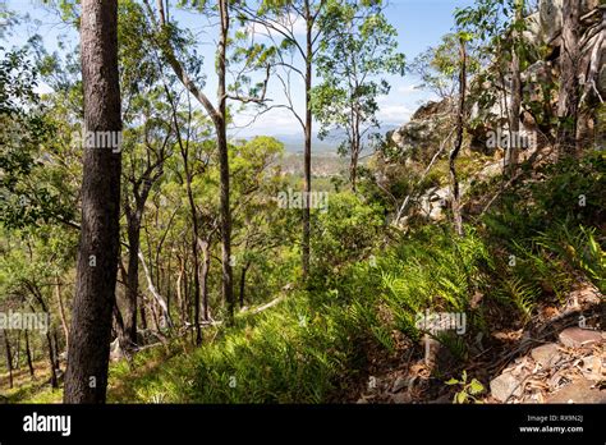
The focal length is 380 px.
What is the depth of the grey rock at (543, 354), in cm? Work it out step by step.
Endpoints: (530, 355), (560, 355)
True size ≈ 25.1 cm
Size in the image = 560 - 530 = 30 px
Distance from the camera = focal length · true size / size in the image = 380 · 25.1 / 30 = 317.9 cm
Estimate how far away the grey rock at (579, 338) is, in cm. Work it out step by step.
Endpoints: (558, 337), (605, 337)
True size ≈ 39.1 cm
Size in the image = 605 - 558 = 47 px
Distance from the camera = focal length · true size / size in the image = 380 · 39.1 / 47 = 316.1 cm
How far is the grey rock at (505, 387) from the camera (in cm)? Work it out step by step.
Endpoints: (489, 387), (522, 387)
True size ≈ 26.3 cm
Size in the image = 522 - 489 = 33 px
Distance from the camera = focal length · true size / size in the image = 380 · 26.3 / 33 = 302.8 cm
